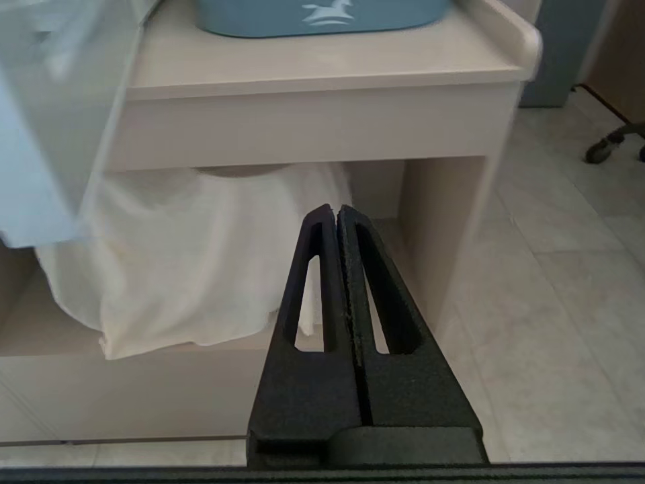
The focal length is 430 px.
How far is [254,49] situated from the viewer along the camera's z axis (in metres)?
0.49

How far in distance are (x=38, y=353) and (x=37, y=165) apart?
0.72 metres

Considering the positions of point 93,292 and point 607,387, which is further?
point 607,387

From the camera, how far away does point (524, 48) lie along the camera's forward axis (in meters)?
0.43

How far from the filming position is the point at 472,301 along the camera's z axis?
1338 mm

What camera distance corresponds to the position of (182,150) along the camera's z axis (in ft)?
1.61

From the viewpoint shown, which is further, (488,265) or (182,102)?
(488,265)

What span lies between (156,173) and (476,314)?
1.01 metres

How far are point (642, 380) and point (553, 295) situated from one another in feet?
0.99

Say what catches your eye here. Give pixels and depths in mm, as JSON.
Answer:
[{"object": "tiled floor", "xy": [574, 302], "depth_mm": 1343}]

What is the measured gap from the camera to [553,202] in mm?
1655

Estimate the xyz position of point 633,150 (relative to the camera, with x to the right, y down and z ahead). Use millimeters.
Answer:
(1286, -379, 1872)

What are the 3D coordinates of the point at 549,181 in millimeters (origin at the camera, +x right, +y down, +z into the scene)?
(878, -233, 1739)

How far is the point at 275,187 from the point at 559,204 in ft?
4.51

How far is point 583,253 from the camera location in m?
1.48

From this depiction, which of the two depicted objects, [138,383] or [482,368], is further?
[482,368]

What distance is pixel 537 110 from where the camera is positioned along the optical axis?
210.0 cm

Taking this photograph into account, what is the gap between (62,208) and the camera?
221 millimetres
